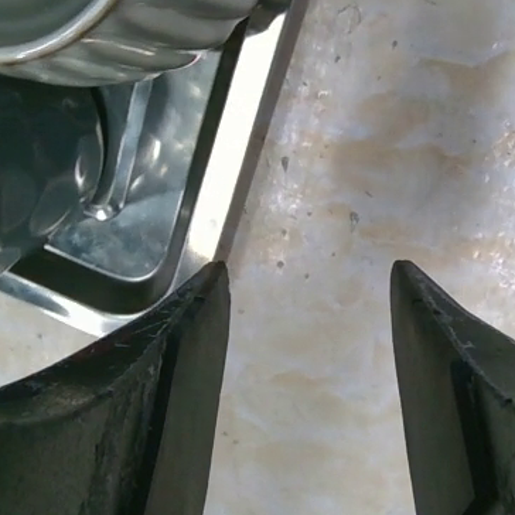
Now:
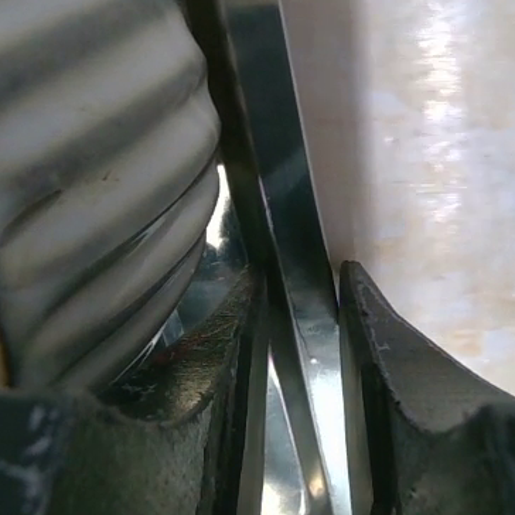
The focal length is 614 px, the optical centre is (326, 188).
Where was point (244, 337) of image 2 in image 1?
on the gripper
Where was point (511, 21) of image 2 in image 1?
out of view
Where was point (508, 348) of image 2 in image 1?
out of view
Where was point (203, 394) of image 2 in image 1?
on the gripper
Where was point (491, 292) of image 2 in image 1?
out of view
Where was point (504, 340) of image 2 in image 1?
out of view
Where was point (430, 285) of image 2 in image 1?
out of view
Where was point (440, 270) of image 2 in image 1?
out of view
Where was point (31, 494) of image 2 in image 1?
on the gripper
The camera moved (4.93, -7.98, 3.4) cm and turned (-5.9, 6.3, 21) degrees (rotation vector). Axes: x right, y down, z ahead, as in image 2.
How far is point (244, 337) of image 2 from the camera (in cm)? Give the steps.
Same point in image 1: it moves with the camera, so can't triangulate
Estimated depth ≈ 9.8 cm
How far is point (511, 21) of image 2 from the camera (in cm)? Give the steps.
Same point in image 1: out of view, so can't triangulate
Estimated depth ≈ 12.7 cm
